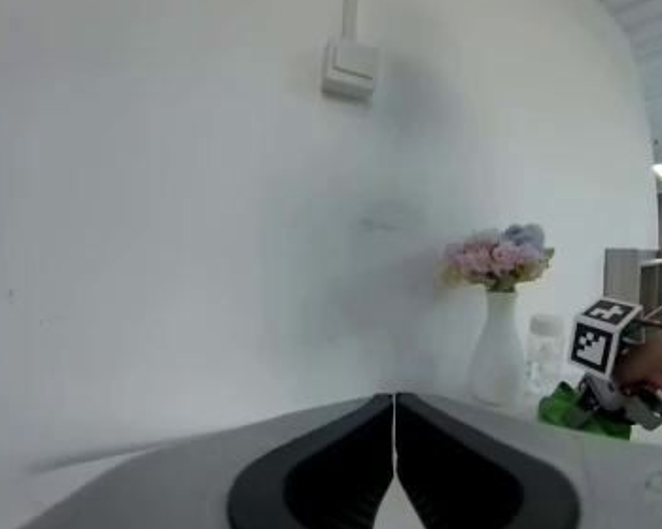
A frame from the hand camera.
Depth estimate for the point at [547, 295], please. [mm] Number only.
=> 635
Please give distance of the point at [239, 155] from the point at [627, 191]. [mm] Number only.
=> 1513
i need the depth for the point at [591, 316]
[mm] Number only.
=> 249
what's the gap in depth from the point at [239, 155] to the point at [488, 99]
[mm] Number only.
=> 133
